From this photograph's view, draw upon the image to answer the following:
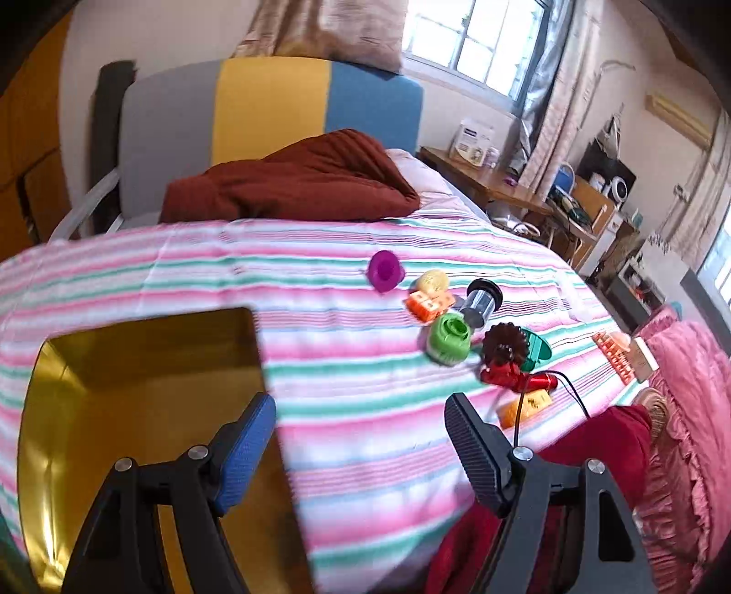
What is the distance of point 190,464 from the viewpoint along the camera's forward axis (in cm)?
6.3

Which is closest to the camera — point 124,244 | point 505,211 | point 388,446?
point 388,446

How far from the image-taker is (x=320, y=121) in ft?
2.522

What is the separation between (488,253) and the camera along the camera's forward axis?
545 millimetres

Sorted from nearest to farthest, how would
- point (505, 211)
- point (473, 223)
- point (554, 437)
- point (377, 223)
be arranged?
point (554, 437) < point (377, 223) < point (473, 223) < point (505, 211)

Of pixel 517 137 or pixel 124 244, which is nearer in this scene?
pixel 124 244

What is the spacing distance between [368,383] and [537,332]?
0.323 meters

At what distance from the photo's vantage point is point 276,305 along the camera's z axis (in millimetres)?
320

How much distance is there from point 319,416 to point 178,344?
0.520 feet

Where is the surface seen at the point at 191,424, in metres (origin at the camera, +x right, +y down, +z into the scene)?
(-0.149, 0.093, 0.205)

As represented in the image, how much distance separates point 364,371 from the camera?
0.941 feet

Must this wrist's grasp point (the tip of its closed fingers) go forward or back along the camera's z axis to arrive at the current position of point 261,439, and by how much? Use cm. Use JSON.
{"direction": "back", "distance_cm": 3.8}

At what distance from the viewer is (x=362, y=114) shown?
0.795 metres

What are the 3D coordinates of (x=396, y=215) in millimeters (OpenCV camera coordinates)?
(70, -195, 500)

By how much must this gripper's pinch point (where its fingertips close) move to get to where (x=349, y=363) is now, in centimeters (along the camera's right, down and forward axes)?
(-1.0, 1.2, 15.9)

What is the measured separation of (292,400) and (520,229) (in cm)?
119.4

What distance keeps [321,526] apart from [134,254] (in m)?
0.446

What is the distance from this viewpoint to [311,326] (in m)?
0.311

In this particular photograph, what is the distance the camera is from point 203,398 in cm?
22.4

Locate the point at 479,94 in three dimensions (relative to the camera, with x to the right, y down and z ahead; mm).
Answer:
(649, -1217, 1058)

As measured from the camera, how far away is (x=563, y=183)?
56.73 inches

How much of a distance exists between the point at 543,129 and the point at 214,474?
1.824 metres

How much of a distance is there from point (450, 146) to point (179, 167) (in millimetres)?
1275

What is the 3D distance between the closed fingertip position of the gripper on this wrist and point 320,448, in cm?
12.1

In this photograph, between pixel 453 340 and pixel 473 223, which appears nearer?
pixel 453 340

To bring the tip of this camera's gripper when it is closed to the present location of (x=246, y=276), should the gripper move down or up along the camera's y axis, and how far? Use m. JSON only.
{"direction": "up", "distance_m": 0.090}

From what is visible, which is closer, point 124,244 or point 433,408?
point 433,408
